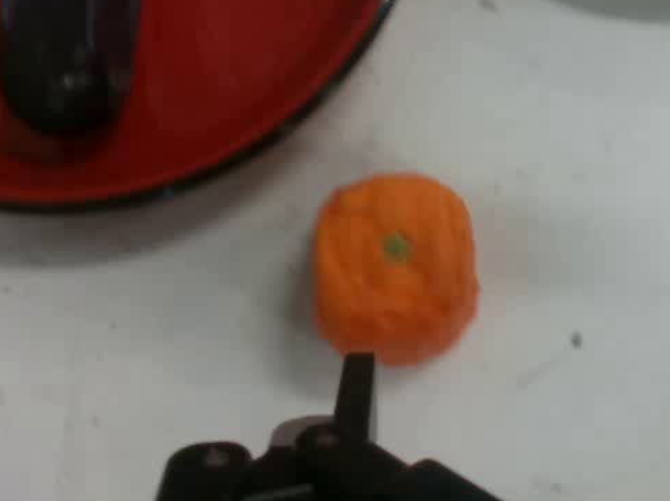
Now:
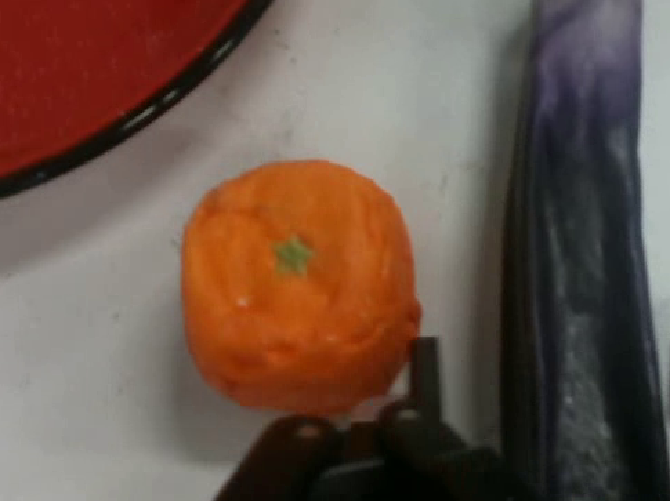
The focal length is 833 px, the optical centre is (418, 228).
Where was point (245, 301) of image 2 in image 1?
[361, 280]
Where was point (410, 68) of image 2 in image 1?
[472, 92]
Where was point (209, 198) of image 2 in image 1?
[333, 201]
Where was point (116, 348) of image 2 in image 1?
[242, 307]
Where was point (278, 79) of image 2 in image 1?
[366, 97]
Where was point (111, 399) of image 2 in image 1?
[238, 346]
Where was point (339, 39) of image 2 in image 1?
[415, 66]
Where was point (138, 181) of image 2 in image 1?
[256, 176]
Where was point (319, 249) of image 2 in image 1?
[416, 243]
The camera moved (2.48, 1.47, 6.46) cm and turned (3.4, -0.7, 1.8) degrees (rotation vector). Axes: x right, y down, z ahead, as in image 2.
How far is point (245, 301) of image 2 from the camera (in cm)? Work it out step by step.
Same point in image 1: (361, 280)
Lens distortion: small
With the camera's turn undone = (361, 280) rotated by (-3.4, 0.7, -1.8) degrees = (373, 331)
Disparity in x = 373 − 245 = 128 px
Pixels from centre = 373 − 418 = -45 px
Depth = (focal length × move right − pixels from centre × move ahead) ÷ disparity = (833 × 2.48 − (-45) × 6.46) ÷ 128 = (2065.84 − (-290.7)) ÷ 128 = 2356.54 ÷ 128 = 18.4 cm
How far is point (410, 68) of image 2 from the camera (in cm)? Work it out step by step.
Same point in image 1: (472, 92)
Lens distortion: small
With the camera's turn undone = (472, 92) rotated by (-3.4, 0.7, -1.8) degrees = (478, 140)
Disparity in y = 140 − 68 = 72 px
Pixels from centre = 140 − 228 = -88 px
Depth = (focal length × move down − pixels from centre × move ahead) ÷ disparity = (833 × 1.47 − (-88) × 6.46) ÷ 72 = (1224.51 − (-568.48)) ÷ 72 = 1792.99 ÷ 72 = 24.9 cm
